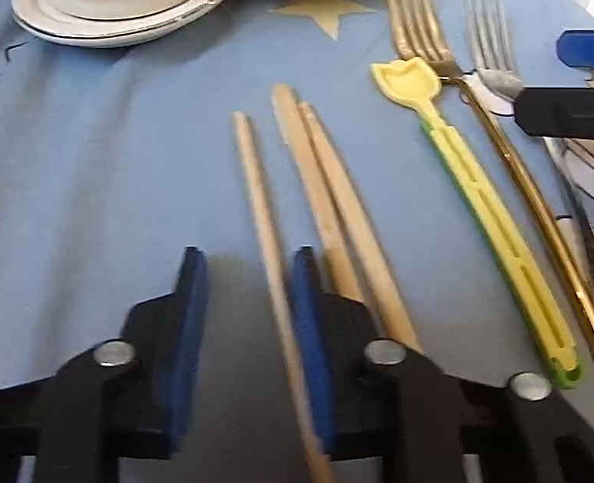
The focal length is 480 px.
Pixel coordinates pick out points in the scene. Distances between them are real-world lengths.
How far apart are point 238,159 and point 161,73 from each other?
0.165 feet

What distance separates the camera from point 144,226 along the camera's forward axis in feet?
0.439

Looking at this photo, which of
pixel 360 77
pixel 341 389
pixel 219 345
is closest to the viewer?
pixel 341 389

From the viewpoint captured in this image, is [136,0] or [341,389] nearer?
[341,389]

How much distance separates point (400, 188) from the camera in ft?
0.502

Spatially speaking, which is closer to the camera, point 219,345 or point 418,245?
point 219,345

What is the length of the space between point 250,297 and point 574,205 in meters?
0.124

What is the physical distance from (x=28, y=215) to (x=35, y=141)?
3.0 centimetres

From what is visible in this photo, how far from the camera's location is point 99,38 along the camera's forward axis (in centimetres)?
14.9

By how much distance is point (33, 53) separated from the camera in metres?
0.161

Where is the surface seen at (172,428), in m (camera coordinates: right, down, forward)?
(-0.019, 0.031, 0.071)

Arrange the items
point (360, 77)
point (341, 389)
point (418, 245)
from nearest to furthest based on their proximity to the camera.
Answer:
point (341, 389) < point (418, 245) < point (360, 77)

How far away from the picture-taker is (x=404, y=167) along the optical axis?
15.8cm

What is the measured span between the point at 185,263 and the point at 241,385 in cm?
3.4

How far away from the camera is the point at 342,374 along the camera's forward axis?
0.082 metres

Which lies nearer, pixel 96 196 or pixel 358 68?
pixel 96 196

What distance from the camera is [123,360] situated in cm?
7.8

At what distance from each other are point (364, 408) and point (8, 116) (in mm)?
151

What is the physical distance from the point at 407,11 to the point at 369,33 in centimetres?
2.5

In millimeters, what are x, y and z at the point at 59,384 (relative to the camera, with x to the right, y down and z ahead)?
(-38, 25, 70)

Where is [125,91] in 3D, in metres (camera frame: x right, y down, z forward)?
(-0.062, -0.053, 0.158)

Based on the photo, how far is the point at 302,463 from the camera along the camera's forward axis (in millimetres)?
107

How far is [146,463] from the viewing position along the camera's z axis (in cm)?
10.2
